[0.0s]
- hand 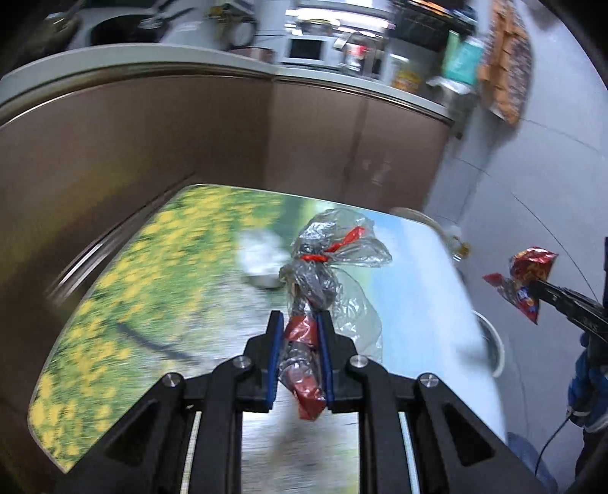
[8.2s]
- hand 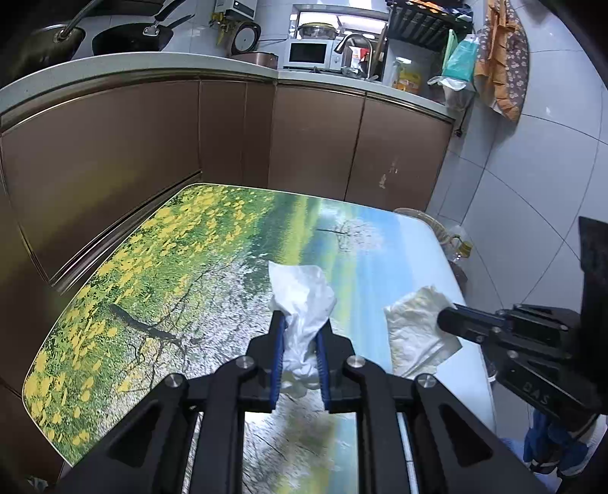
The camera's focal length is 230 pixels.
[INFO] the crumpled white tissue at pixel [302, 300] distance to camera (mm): 116
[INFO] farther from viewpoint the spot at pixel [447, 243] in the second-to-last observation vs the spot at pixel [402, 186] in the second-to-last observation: spot at pixel [402, 186] in the second-to-last observation
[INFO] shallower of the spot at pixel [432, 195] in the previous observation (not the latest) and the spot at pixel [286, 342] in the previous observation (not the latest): spot at pixel [286, 342] in the previous observation (not the latest)
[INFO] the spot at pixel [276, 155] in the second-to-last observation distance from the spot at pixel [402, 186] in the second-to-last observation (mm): 682
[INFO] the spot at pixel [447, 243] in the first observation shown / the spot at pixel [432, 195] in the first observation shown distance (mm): 400
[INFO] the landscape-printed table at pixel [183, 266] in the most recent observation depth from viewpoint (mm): 302
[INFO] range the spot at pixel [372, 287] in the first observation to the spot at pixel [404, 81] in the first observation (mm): 1494
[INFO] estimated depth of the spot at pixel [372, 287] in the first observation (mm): 318
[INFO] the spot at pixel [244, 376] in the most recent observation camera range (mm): 72
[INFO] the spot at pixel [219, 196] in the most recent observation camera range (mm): 471
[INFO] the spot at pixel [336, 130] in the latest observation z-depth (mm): 1019
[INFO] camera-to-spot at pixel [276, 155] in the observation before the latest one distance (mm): 1157
